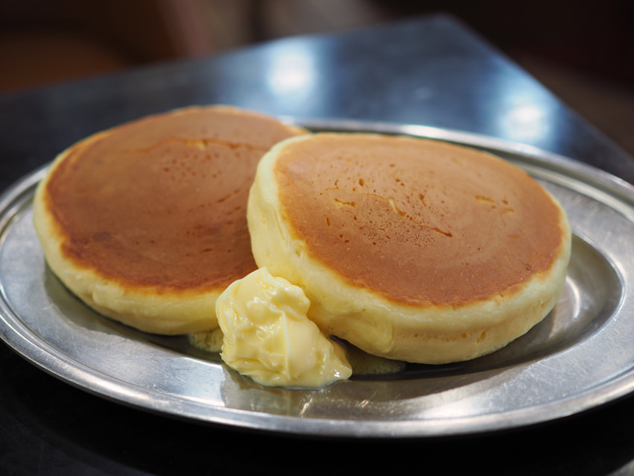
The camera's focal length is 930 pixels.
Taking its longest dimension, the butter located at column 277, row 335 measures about 5 cm.
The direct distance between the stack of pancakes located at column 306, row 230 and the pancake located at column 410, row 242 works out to 4 cm.
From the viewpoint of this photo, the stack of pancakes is 34 cm away.
